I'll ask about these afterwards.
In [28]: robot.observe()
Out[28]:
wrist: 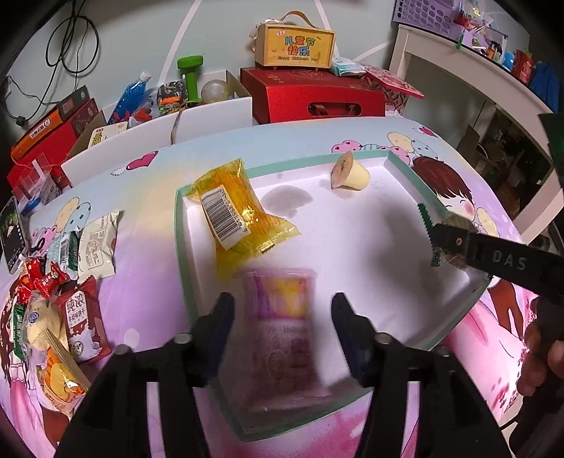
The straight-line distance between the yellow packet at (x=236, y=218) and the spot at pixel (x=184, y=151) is 21.2 centimetres.
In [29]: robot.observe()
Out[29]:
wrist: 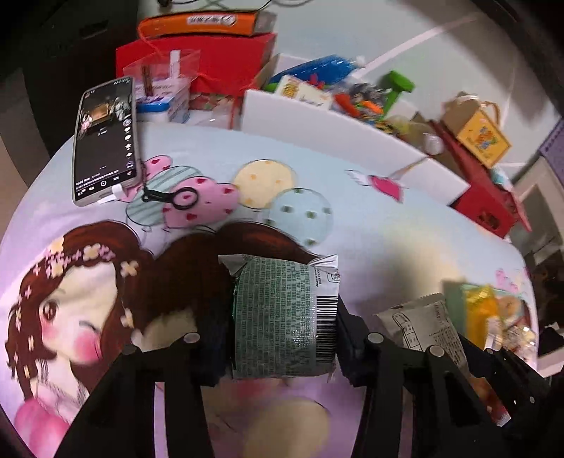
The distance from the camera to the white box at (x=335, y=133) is 26.1 centimetres.
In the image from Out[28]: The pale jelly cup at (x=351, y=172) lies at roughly 22.6 centimetres from the camera.
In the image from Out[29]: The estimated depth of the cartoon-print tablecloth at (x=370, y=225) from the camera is 20.8 centimetres.
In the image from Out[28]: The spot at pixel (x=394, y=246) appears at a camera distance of 21.3 centimetres.
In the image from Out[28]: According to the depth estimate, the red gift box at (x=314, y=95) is 39.4 centimetres from the camera.
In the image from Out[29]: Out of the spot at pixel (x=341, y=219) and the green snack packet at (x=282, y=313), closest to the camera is the green snack packet at (x=282, y=313).
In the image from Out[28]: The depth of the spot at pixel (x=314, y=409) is 12.1 centimetres.
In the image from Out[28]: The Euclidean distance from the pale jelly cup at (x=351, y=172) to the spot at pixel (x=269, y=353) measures 20.0 centimetres.
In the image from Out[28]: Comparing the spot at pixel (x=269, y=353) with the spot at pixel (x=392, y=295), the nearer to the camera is the spot at pixel (x=269, y=353).
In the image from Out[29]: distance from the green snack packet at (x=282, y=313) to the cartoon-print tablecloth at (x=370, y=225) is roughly 15.4 centimetres
